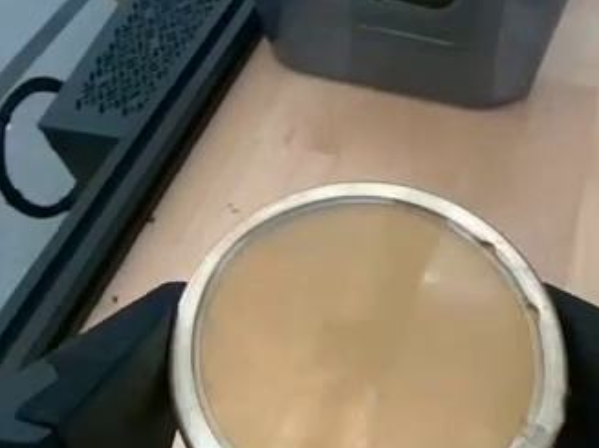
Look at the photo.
- I need to know which of the point at column 119, row 88 and the tan-lidded jar at column 365, row 361 is farther from the camera.
- The point at column 119, row 88.
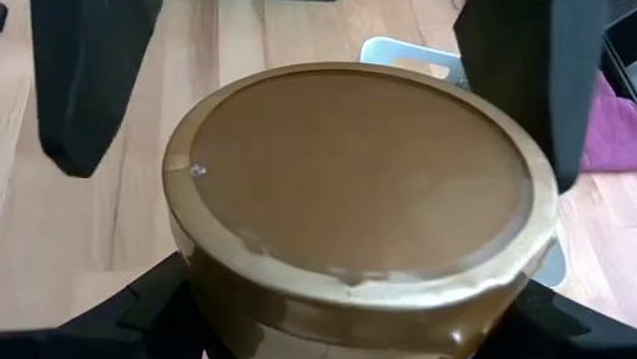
- I need to know which of the point at column 66, row 103 and the point at column 224, row 46 is farther from the camera.
- The point at column 224, row 46.
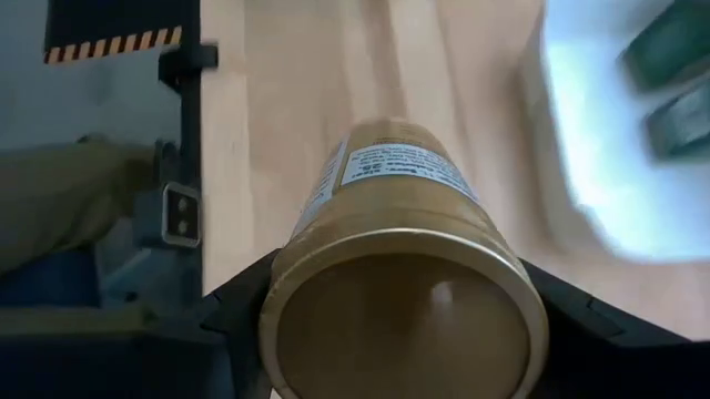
- I need to know which of the point at column 310, row 249 and the point at column 646, row 310 is farther from the camera.
- The point at column 646, row 310.
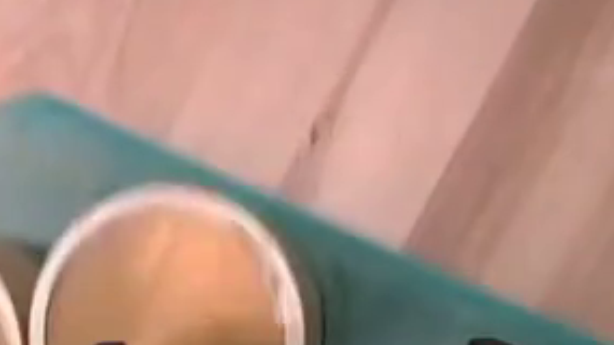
- I need to know which of the point at column 50, row 292 and the point at column 470, row 123 is farther from the camera.
- The point at column 470, row 123.
